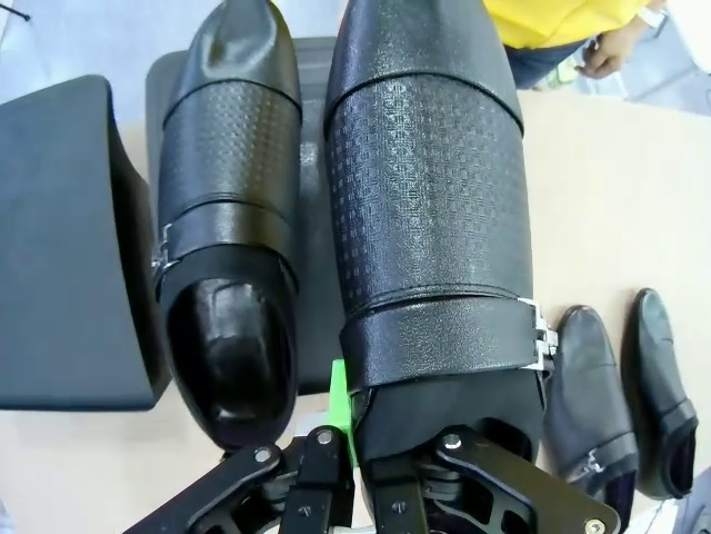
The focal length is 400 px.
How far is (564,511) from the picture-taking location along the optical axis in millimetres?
67

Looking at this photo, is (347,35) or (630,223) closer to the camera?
(347,35)

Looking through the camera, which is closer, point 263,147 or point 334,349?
point 263,147

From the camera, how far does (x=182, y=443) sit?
13.11 inches

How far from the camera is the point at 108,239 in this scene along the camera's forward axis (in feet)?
0.788

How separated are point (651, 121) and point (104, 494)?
0.802m

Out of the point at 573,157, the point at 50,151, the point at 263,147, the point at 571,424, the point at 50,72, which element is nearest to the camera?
the point at 263,147

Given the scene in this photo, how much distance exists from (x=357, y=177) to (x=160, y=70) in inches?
7.99

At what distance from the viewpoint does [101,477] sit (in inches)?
12.50

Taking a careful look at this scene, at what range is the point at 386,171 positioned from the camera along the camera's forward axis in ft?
0.369

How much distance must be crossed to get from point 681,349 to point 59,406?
71.5 centimetres

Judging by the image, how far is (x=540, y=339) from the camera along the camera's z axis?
113mm

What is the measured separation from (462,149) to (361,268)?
45 millimetres

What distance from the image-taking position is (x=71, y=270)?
0.240 meters

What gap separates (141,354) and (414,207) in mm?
245

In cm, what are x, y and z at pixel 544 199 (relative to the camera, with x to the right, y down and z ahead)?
(19.5, -7.8, 38.9)

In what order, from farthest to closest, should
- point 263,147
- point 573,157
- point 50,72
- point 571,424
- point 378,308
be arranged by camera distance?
point 50,72
point 573,157
point 571,424
point 263,147
point 378,308

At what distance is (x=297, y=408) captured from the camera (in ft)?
1.155

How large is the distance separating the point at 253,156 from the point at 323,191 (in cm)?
8.1

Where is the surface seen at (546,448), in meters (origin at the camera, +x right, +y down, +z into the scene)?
(0.208, 0.194, 0.388)

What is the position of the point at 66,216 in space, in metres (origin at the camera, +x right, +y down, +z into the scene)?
(-0.208, -0.041, 0.232)

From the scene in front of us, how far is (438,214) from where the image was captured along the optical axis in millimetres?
107
